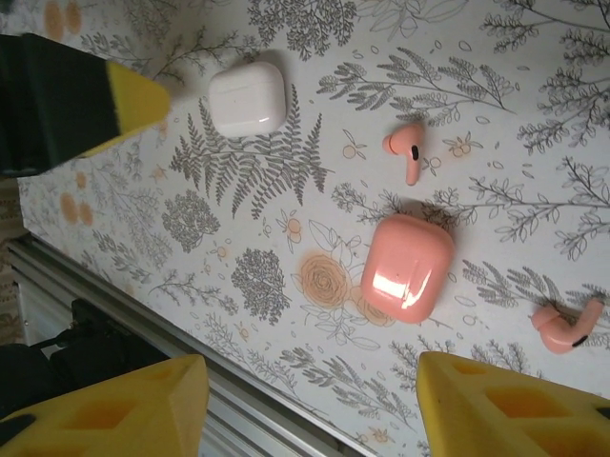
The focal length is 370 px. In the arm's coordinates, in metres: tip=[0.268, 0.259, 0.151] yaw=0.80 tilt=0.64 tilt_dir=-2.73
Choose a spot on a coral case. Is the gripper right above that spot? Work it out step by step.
Coral case: at (407, 266)
Where the gripper would land: (442, 255)
Offset right in the picture ≈ -0.018 m
Offset up in the picture ≈ -0.008 m
Picture right, in the arm's axes = (cos(yaw), sin(yaw)) = (cos(0.80), sin(0.80)) = (0.697, 0.717)
Picture up, in the arm's axes = (-sin(yaw), cos(yaw)) = (-0.717, 0.697)
Move = offset right × picture right + offset up × picture up = -0.018 × (0.697, 0.717) + (-0.008) × (-0.717, 0.697) = (-0.007, -0.018) m
New position = tip + move = (0.268, 0.259) + (-0.007, -0.018) = (0.261, 0.241) m
Distance to move = √((-0.007)² + (-0.018)²) = 0.019 m
Lined up (within 0.02 m)? 0.019 < 0.02, so yes
